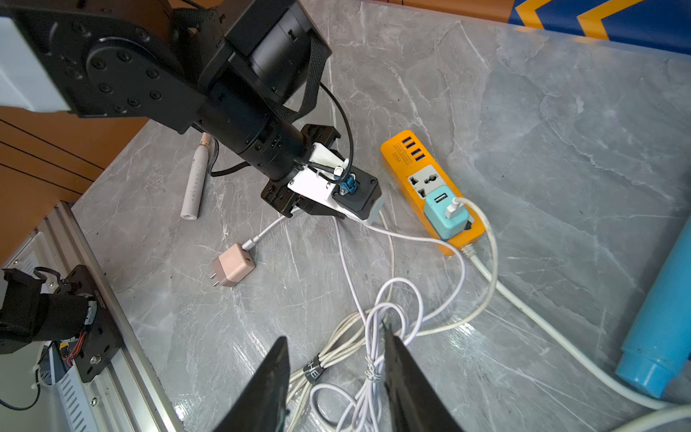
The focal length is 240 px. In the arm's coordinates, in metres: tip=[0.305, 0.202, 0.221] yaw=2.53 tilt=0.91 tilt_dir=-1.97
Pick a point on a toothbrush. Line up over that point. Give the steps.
Toothbrush: pixel (193, 183)
Going straight down, the gripper lands at: (387, 335)
Offset right in the picture ≈ -0.317 m
Offset up in the picture ≈ 0.221 m
Picture right, in the arm's axes = (cos(yaw), sin(yaw)) = (cos(2.53), sin(2.53)) = (-0.819, 0.574)
Picture up, in the arm's axes = (-sin(yaw), cos(yaw)) = (-0.574, -0.819)
Move = offset right * picture right + offset up * picture up = -0.317 * (-0.819, 0.574) + 0.221 * (-0.574, -0.819) = (0.133, -0.363) m
Target = tip + move = (0.305, 0.202) + (0.133, -0.363) = (0.438, -0.161) m
Length of the move = sqrt(0.133^2 + (-0.363)^2) = 0.387 m
Already lined up (within 0.02 m)? 0.387 >= 0.02, so no
